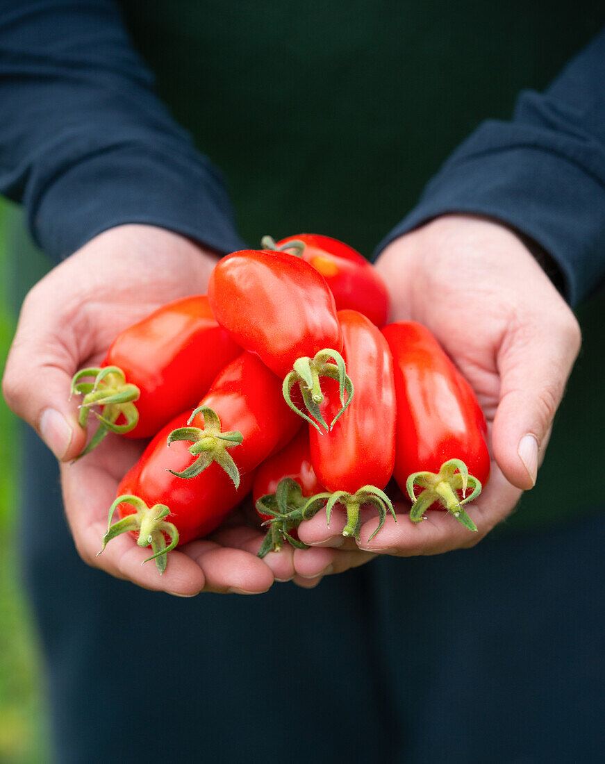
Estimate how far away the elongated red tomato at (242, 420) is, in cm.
59.0
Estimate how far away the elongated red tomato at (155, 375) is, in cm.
61.8
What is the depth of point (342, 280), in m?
0.65
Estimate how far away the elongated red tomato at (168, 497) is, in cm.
59.1
